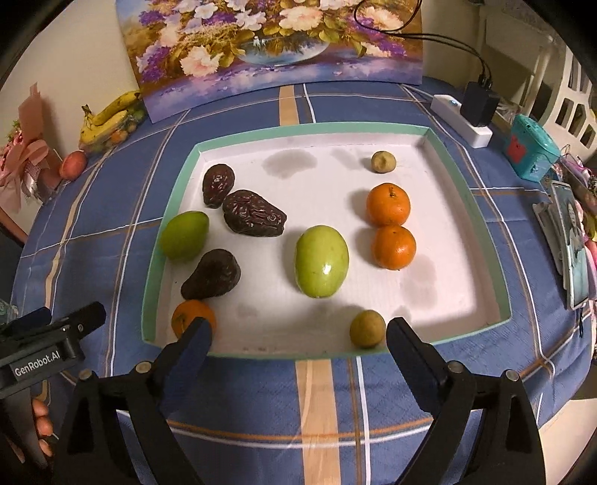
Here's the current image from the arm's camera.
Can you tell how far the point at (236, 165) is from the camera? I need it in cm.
24.8 cm
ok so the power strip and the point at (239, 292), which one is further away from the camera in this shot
the power strip
